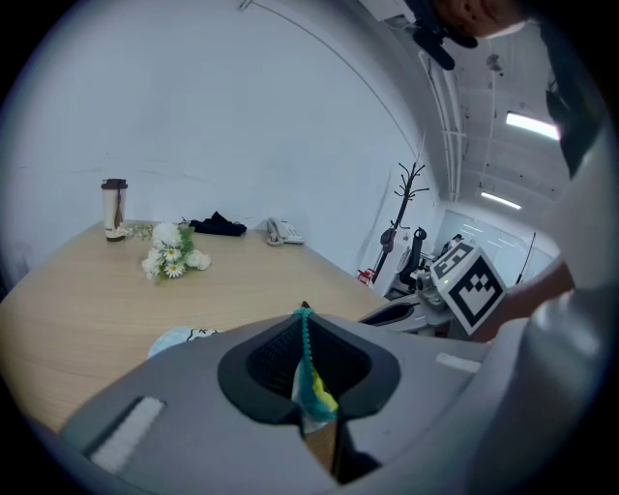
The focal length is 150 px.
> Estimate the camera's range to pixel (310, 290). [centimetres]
about 38.8 cm
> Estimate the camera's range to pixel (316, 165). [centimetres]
about 89.5 cm
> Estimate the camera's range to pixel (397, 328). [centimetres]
about 14.1 cm
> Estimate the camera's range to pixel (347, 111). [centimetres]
about 85.6 cm
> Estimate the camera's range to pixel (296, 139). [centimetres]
about 74.8 cm
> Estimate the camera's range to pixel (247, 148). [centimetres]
about 62.3 cm
